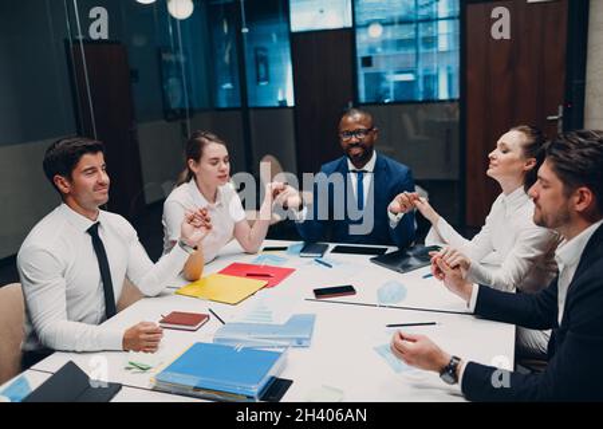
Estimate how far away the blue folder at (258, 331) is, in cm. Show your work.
Edges: (215, 333), (313, 330)
Actual span across the line of sight ≈ 31.5 cm
Span in the image = √((313 - 215)² + (333 - 330)²) = 98 px
Focal length ≈ 550 px
Distance = focal length × actual span / span in the image = 550 × 31.5 / 98 = 176.8 cm
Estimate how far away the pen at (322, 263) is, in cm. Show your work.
Edges: (313, 258), (332, 267)
Actual span across the line of sight ≈ 9.5 cm
Span in the image = √((332 - 313)² + (267 - 258)²) = 21 px
Distance = focal length × actual span / span in the image = 550 × 9.5 / 21 = 248.8 cm
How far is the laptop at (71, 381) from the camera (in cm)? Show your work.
Edges: (36, 388), (121, 388)
Actual span across the line of sight ≈ 23.3 cm
Span in the image = 121 - 36 = 85 px
Distance = focal length × actual span / span in the image = 550 × 23.3 / 85 = 150.8 cm
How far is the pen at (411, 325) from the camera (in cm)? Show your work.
Edges: (385, 326), (437, 323)
Actual span across the line of sight ≈ 17.6 cm
Span in the image = √((437 - 385)² + (326 - 323)²) = 52 px
Distance = focal length × actual span / span in the image = 550 × 17.6 / 52 = 186.2 cm
